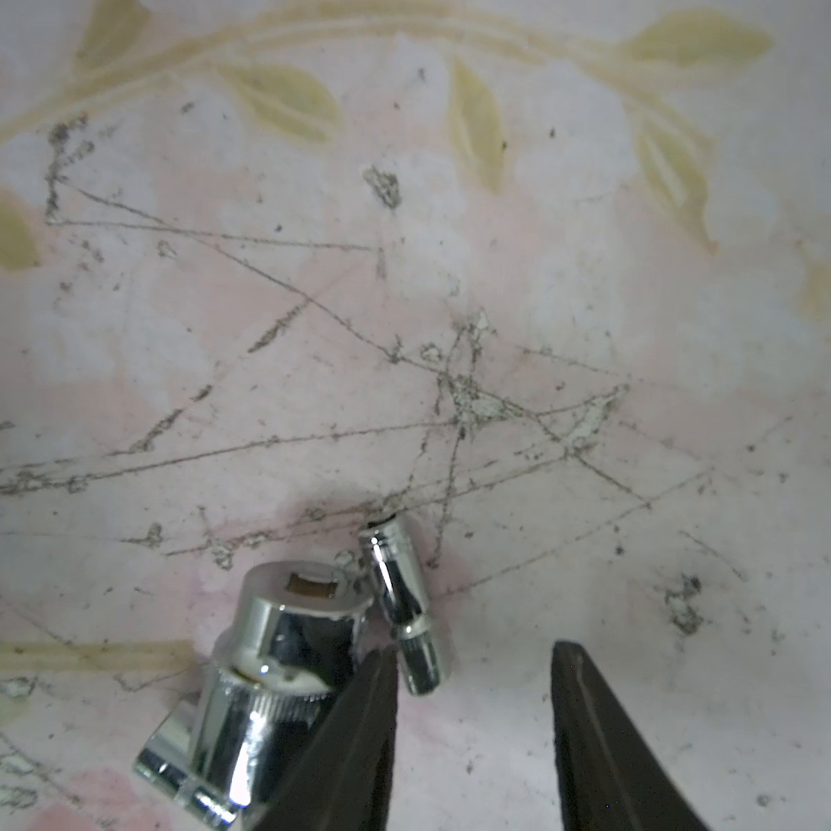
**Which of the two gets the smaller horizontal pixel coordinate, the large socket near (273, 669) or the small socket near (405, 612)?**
The large socket.

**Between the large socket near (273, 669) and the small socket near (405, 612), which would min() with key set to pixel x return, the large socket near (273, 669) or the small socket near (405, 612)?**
The large socket.

